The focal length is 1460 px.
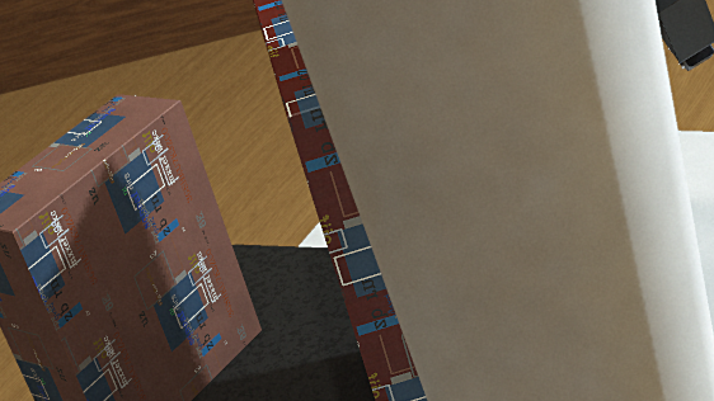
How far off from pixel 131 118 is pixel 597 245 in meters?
0.660

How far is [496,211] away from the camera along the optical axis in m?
0.334

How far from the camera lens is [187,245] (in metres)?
0.995

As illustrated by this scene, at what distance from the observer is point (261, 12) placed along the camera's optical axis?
0.824 meters

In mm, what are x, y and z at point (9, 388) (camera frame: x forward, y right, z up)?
(2471, -596, -323)

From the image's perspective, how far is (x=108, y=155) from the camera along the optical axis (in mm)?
929

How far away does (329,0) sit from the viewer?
1.010 feet

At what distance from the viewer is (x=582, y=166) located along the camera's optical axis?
331 mm

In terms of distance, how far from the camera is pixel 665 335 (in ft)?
1.226

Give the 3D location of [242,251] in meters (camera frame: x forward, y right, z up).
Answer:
(1.175, -0.093, -0.042)

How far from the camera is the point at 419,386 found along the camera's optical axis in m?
0.789

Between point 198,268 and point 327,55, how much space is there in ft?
2.285

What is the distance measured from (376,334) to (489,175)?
0.448 meters

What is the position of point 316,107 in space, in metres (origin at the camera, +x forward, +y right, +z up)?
(0.702, -0.019, 0.045)

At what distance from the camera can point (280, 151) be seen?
2974 mm

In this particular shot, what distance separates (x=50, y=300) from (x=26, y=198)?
0.065 m
